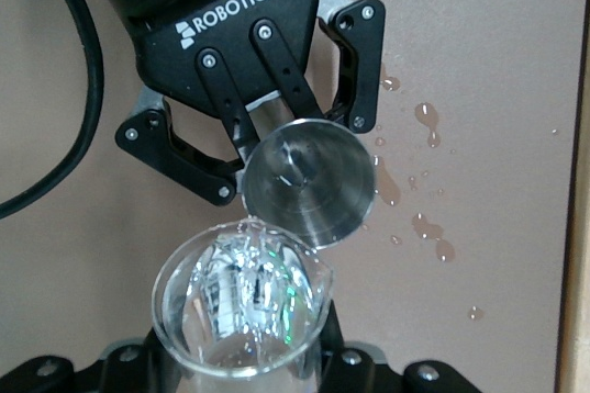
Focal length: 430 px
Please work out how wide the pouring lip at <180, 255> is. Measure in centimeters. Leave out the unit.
5.4

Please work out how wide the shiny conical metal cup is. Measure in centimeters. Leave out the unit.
4.4

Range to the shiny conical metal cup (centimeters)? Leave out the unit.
15.4

